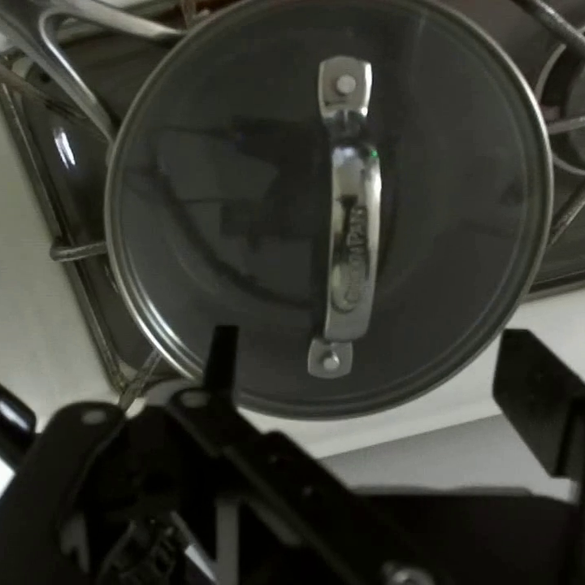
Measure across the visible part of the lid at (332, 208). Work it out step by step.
True size ≈ 17.2 cm
Edges: (106, 208), (549, 208)
Size in the image = 549 − 106 = 443 px
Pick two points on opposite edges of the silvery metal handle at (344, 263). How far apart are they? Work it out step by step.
True size ≈ 12.0 cm
Edges: (340, 376), (352, 58)
Size in the image = √((352 − 340)² + (376 − 58)²) = 318 px
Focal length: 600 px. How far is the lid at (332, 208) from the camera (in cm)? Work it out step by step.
Depth = focal length × true size / size in the image = 600 × 17.2 / 443 = 23.3 cm
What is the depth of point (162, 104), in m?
0.22
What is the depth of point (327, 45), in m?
0.21
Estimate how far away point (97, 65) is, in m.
0.32
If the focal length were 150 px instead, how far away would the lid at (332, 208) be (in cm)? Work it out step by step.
Depth = focal length × true size / size in the image = 150 × 17.2 / 443 = 5.8 cm
